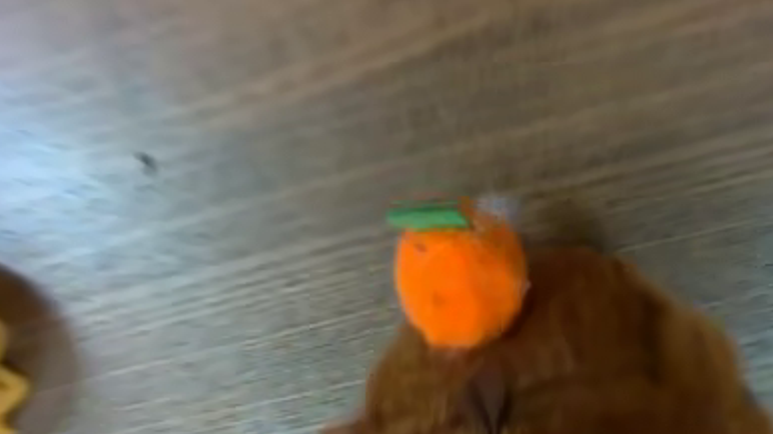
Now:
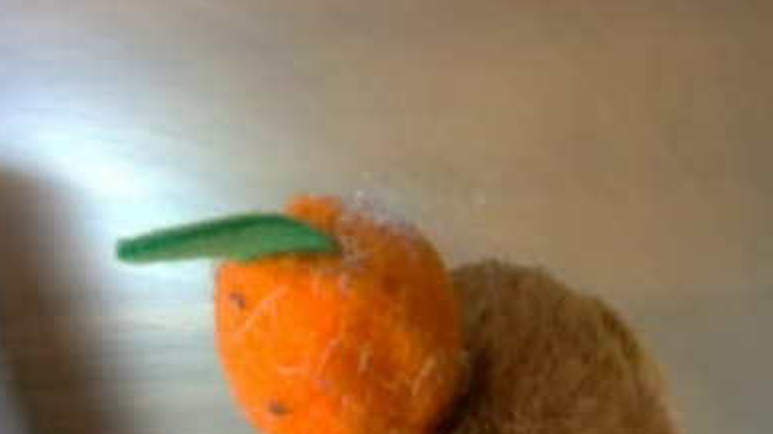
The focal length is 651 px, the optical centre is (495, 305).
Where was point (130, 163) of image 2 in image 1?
out of view
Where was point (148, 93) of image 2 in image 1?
out of view
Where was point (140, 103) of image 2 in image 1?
out of view
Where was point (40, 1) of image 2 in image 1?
out of view
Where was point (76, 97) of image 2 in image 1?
out of view
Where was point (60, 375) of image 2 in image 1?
out of view
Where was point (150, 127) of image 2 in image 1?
out of view
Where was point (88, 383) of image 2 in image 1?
out of view
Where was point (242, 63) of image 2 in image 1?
out of view
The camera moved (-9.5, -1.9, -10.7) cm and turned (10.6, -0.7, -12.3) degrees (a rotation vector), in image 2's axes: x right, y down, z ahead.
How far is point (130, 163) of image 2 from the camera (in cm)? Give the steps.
In image 1: out of view, so can't triangulate
Depth ≈ 26.6 cm
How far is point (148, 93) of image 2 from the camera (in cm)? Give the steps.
In image 1: out of view, so can't triangulate
Depth ≈ 26.2 cm
